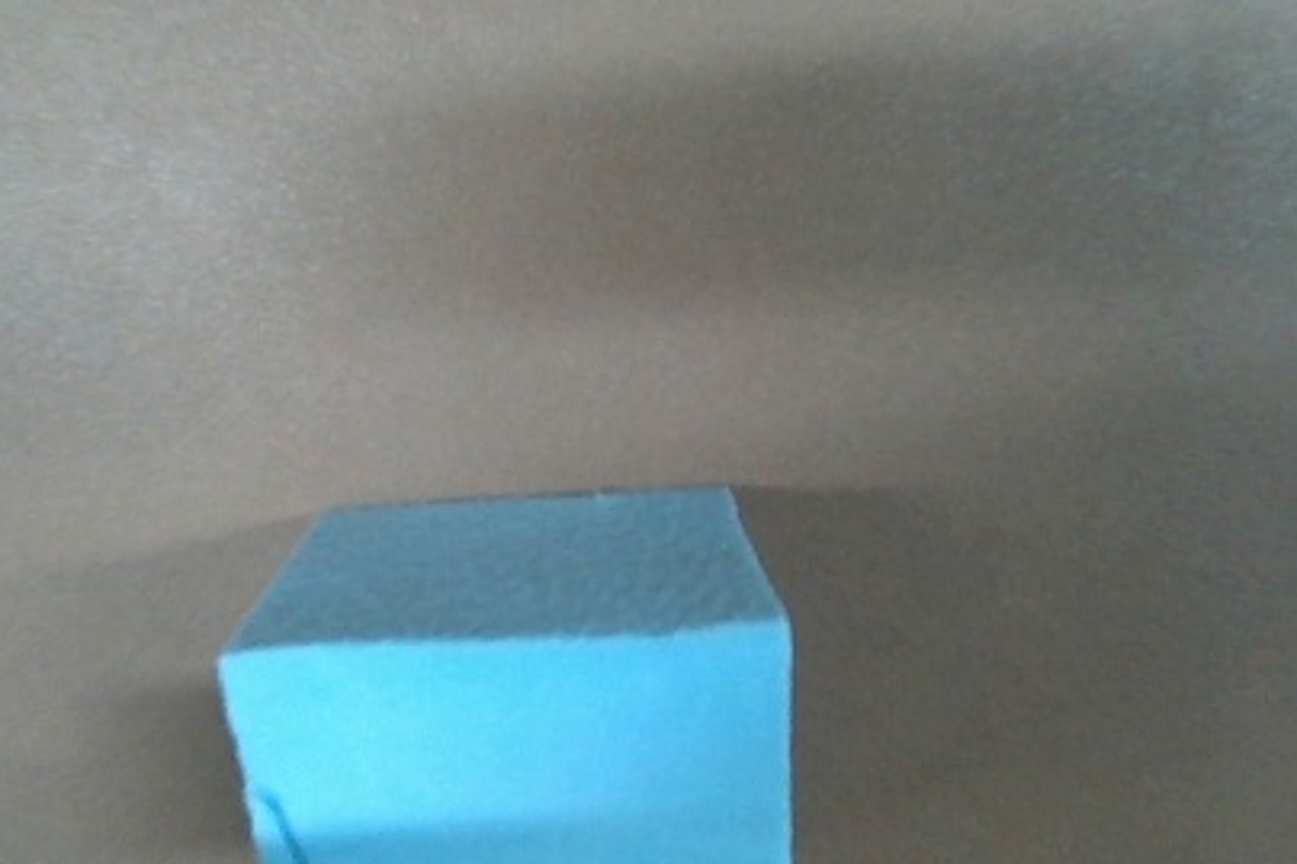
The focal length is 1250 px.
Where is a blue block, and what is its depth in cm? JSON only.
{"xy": [505, 711], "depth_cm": 12.3}
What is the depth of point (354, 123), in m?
0.168
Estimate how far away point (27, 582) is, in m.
0.185
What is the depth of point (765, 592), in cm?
13.2
